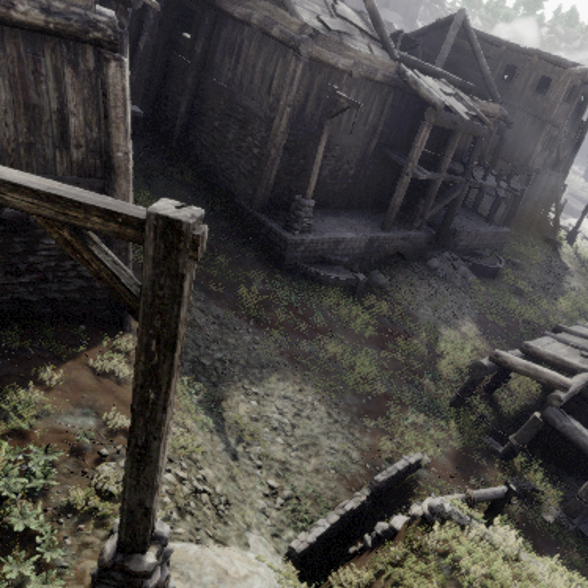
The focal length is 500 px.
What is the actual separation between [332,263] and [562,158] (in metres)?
22.8

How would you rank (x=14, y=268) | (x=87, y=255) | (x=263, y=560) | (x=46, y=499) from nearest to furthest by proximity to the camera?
(x=87, y=255)
(x=46, y=499)
(x=263, y=560)
(x=14, y=268)

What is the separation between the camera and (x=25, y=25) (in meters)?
8.09

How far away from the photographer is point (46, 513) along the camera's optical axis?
21.6ft

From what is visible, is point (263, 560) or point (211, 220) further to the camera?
point (211, 220)

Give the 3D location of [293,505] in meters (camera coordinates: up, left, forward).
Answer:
(-4.47, -0.01, 10.30)

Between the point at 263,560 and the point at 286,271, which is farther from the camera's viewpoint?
the point at 286,271

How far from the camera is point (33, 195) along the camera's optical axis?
3.60m

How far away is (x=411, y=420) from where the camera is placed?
14121mm

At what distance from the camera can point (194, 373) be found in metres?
12.6

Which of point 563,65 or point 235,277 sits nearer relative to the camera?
point 235,277

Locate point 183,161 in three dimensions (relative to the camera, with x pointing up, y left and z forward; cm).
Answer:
(490, 399, 2075)

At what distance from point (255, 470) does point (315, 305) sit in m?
7.42

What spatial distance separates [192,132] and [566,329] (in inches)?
656

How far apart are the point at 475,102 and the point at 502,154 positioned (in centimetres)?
755

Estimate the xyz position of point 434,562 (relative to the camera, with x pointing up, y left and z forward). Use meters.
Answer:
(-3.88, -2.03, 6.68)

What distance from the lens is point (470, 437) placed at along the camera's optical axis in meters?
14.4

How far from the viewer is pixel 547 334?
17.6 meters

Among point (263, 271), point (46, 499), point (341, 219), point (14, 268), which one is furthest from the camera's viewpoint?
point (341, 219)

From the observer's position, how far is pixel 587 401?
14128mm

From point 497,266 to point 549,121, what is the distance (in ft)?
33.5

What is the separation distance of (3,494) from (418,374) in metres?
12.5

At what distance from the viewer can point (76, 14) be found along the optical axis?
833 cm
